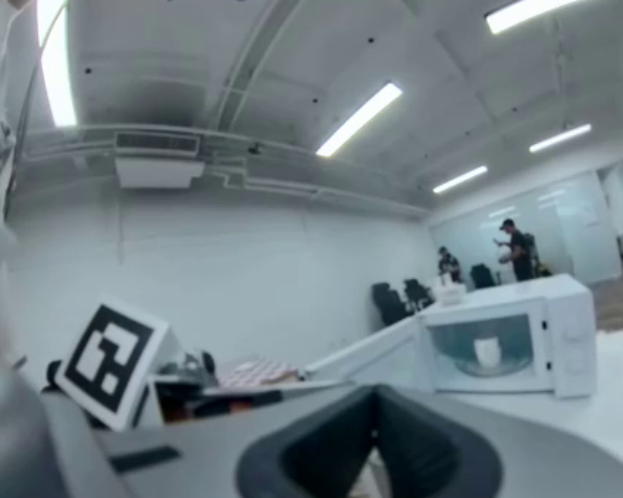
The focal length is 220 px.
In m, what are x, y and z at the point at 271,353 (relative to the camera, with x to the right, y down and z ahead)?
(-0.594, 1.377, 2.837)

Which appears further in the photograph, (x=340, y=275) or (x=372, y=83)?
(x=340, y=275)

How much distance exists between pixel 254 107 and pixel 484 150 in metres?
4.892

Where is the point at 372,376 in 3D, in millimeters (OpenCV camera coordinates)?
(119, 273, 408)

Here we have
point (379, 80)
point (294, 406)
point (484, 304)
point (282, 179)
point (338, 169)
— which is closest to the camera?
point (294, 406)

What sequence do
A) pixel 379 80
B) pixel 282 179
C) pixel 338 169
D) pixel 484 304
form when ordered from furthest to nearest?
1. pixel 338 169
2. pixel 282 179
3. pixel 379 80
4. pixel 484 304

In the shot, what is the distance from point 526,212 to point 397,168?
3.222 m

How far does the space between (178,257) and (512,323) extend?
10.800 feet

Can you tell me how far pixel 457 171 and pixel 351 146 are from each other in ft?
9.167

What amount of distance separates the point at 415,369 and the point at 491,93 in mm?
4440

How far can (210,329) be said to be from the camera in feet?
8.676

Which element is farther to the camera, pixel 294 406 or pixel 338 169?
pixel 338 169

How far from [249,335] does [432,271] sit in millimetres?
4678

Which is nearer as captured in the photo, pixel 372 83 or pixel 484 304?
pixel 484 304

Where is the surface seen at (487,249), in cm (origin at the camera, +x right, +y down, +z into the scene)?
(412.3, -10.9, 417.1)

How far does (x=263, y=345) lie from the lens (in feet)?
9.311

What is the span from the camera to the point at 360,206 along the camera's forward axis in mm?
4593

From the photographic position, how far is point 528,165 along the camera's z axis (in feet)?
10.951

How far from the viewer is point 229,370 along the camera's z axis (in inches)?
60.42

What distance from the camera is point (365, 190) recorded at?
4345 millimetres

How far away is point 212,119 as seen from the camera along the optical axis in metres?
2.476

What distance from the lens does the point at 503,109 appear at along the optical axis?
9.229 ft

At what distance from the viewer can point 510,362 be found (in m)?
0.396
